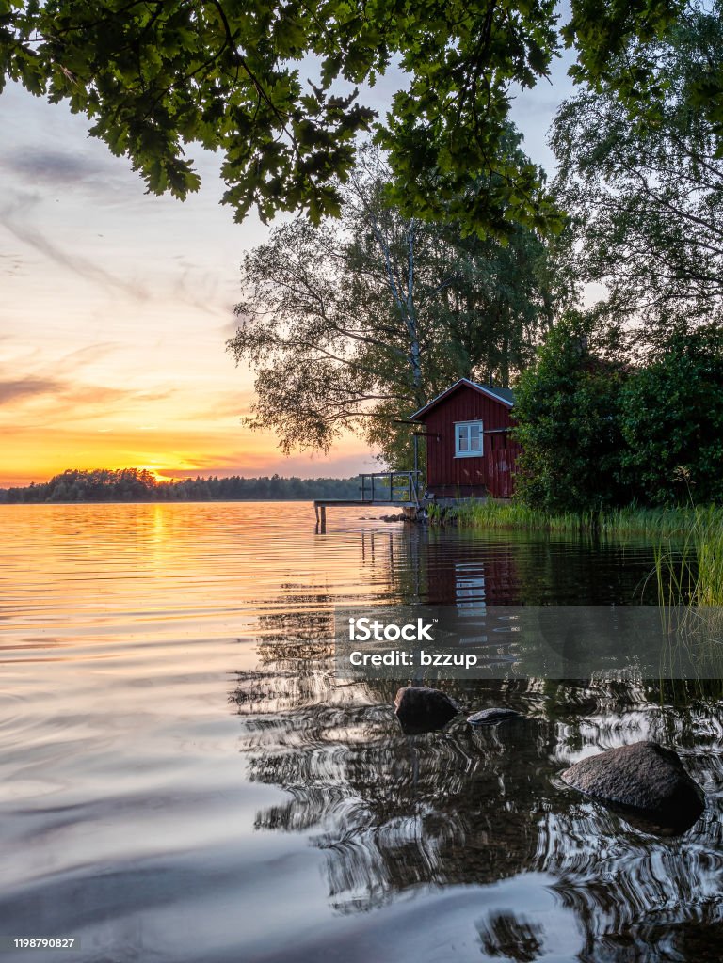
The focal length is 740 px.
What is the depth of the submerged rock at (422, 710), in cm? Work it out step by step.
Opposite edges: (394, 710), (458, 710)
Actual span ≈ 34.2 cm
Apparent span = 458 - 394 = 64 px
Distance = focal length * actual span / apparent span = 740 * 34.2 / 64 = 395.4 cm
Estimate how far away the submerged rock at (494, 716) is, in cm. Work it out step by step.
Opposite edges: (466, 720), (521, 713)
Actual span ≈ 29.5 cm
Apparent span = sqrt((521 - 466)^2 + (720 - 713)^2) = 55 px
Distance = focal length * actual span / apparent span = 740 * 29.5 / 55 = 396.9 cm
